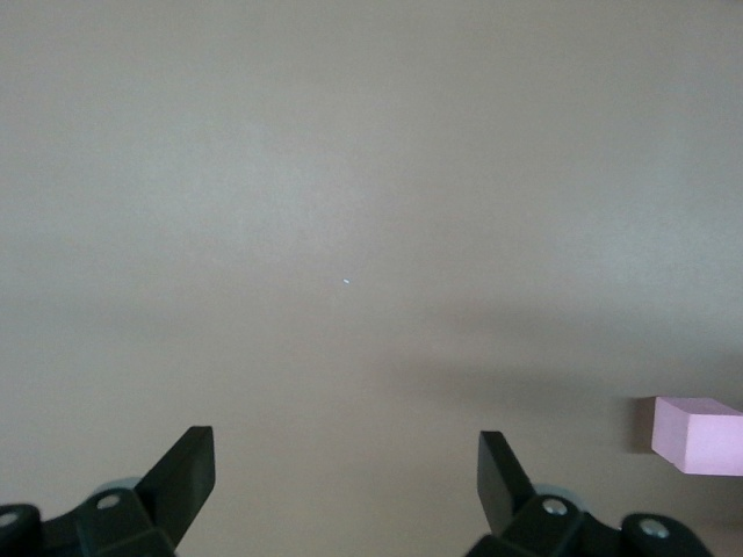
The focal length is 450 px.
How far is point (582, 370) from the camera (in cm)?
51.5
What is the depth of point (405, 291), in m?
0.517
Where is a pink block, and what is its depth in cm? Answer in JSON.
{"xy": [698, 432], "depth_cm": 45.5}
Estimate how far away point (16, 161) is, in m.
0.525
